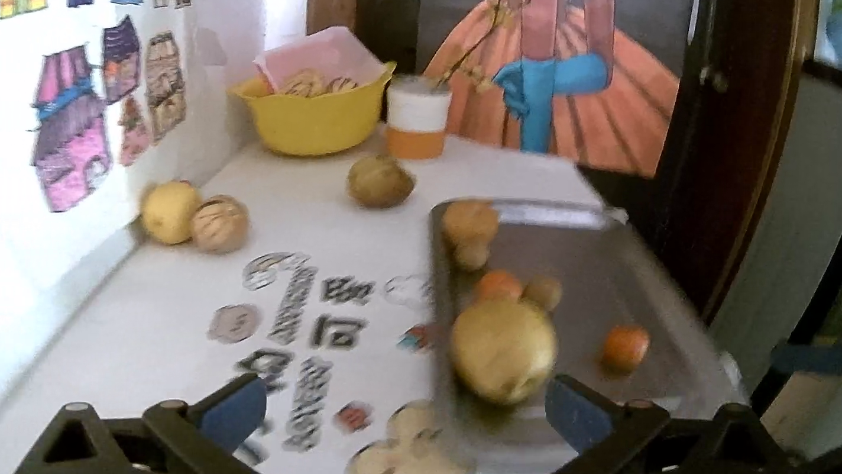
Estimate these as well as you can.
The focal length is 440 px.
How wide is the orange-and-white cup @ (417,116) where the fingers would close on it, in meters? 0.076 meters
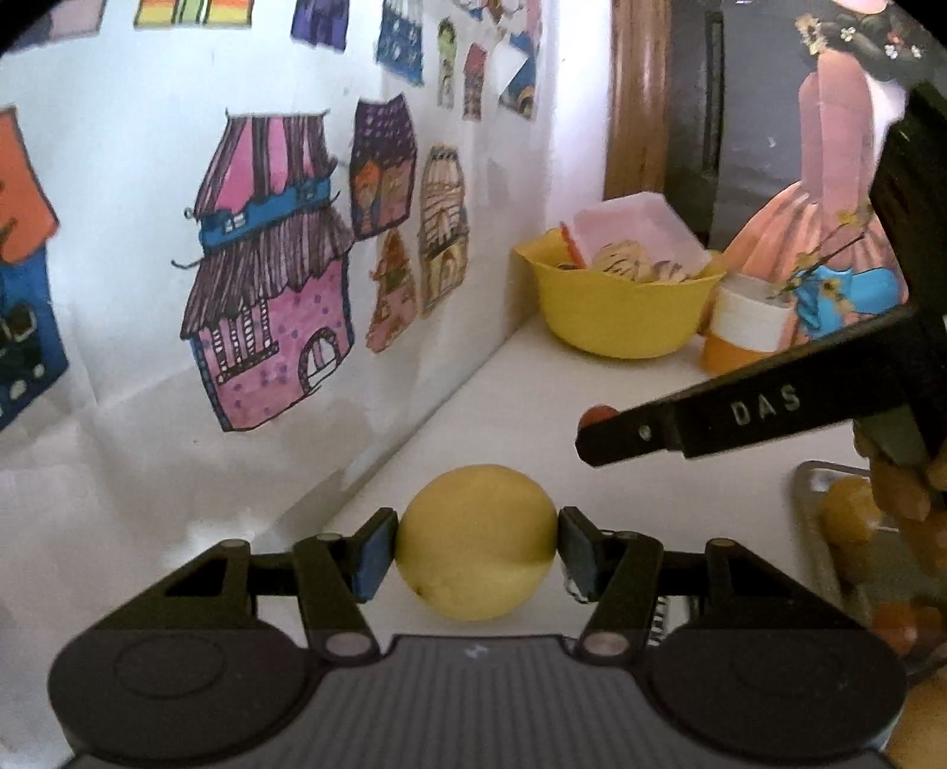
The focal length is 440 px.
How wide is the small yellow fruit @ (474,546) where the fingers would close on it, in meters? 0.053 meters
